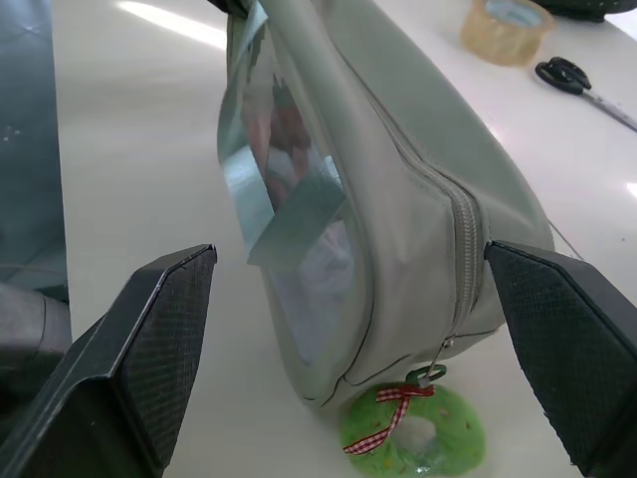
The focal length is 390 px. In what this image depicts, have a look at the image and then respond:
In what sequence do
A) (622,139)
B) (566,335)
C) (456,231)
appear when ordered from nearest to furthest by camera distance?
1. (566,335)
2. (456,231)
3. (622,139)

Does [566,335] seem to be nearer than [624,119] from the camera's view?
Yes

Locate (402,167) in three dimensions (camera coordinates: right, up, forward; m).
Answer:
(0.032, 0.025, 0.140)

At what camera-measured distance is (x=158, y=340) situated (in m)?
0.066

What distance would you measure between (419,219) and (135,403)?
9.9 centimetres

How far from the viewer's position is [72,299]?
27.3 cm

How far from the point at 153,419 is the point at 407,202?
0.099 m

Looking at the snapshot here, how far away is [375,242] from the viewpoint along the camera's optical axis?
0.126 meters

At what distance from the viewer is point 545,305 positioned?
7.7 cm

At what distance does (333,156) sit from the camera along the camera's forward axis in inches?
5.60

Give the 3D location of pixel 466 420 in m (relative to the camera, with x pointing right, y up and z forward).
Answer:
(0.086, -0.103, 0.218)

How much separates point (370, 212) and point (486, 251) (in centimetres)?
3.8

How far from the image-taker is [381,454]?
216 mm

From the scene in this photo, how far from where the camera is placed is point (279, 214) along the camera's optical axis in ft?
0.608

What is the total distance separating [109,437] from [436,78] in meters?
0.180

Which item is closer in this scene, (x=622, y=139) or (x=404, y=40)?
(x=404, y=40)

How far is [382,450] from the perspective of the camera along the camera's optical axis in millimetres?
216

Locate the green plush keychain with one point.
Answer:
(413, 431)
